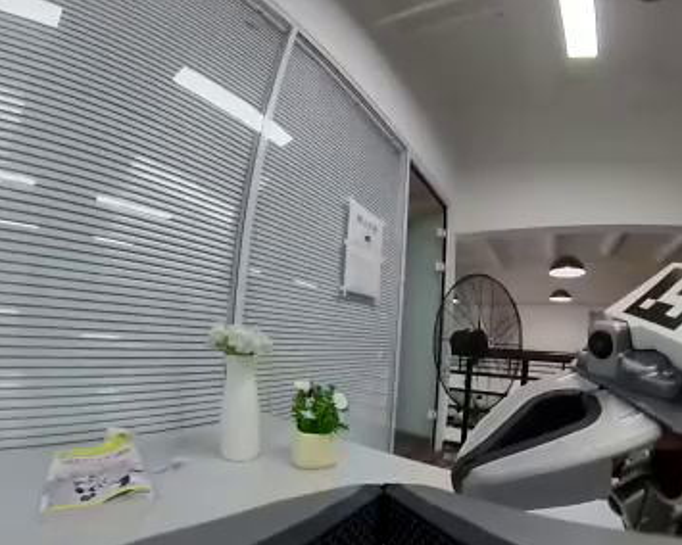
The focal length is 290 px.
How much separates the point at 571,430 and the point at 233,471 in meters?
0.619

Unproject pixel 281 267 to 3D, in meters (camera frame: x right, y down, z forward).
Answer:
(-0.232, -0.022, 1.141)

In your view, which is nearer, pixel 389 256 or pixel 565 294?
pixel 389 256

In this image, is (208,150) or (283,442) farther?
(208,150)

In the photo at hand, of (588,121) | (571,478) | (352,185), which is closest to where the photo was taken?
(571,478)

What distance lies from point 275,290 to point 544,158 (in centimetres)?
276.0

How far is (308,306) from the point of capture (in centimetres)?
123.7

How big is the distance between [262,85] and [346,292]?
98.8 cm

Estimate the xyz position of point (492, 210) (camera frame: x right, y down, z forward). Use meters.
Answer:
(1.425, -0.650, 2.577)

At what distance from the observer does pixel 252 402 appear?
1.982ft

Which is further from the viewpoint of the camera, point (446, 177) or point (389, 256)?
point (446, 177)

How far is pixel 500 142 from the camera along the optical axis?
2.676m

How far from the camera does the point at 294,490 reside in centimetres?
43.1

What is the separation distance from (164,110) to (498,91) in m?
3.079

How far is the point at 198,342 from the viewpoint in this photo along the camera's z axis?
2.777 feet

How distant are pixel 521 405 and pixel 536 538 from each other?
0.122 metres

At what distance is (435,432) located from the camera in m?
2.251

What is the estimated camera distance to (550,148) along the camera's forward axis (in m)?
2.337

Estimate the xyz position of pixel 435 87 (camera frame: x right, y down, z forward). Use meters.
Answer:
(0.858, -1.874, 2.637)

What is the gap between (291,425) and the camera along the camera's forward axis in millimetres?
837

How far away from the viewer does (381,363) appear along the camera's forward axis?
1.638 meters

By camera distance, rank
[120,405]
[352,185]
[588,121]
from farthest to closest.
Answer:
[588,121]
[352,185]
[120,405]

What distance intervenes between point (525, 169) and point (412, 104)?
1.253 m
